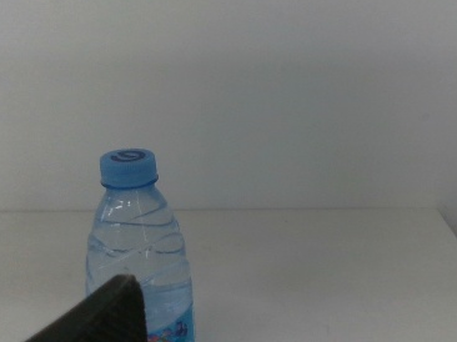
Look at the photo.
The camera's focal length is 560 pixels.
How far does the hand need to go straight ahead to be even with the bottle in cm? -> 18.7
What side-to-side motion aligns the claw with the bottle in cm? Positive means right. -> -9.3
